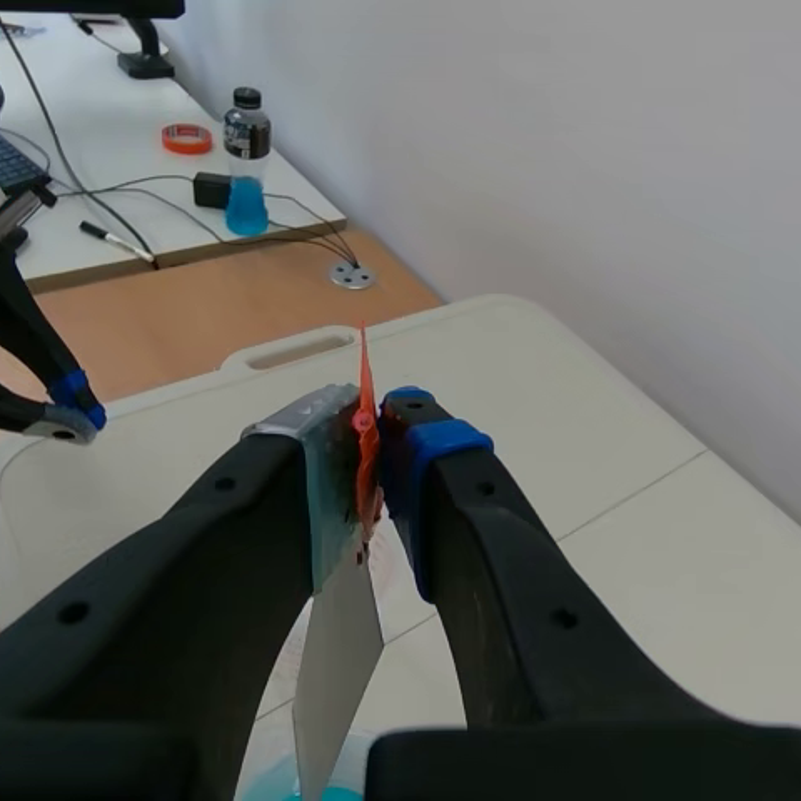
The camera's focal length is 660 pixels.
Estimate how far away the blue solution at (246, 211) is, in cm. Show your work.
Physical span ≈ 9.3 cm
Opposite edges: (246, 177), (246, 236)
Span in pixels = 236 − 177 = 59 px
Distance = focal length × physical span / span in pixels = 660 × 9.3 / 59 = 104.0 cm
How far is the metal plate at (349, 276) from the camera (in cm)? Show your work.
Physical span ≈ 7.3 cm
Opposite edges: (330, 273), (375, 280)
Span in pixels = √((375 − 330)² + (280 − 273)²) = 46 px
Distance = focal length × physical span / span in pixels = 660 × 7.3 / 46 = 104.7 cm
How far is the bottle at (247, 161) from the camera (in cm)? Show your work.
Physical span ≈ 22.9 cm
Opposite edges: (247, 87), (247, 234)
Span in pixels = 234 − 87 = 147 px
Distance = focal length × physical span / span in pixels = 660 × 22.9 / 147 = 102.8 cm
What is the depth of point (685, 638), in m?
0.460
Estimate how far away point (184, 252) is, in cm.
101.7
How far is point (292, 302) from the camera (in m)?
0.996
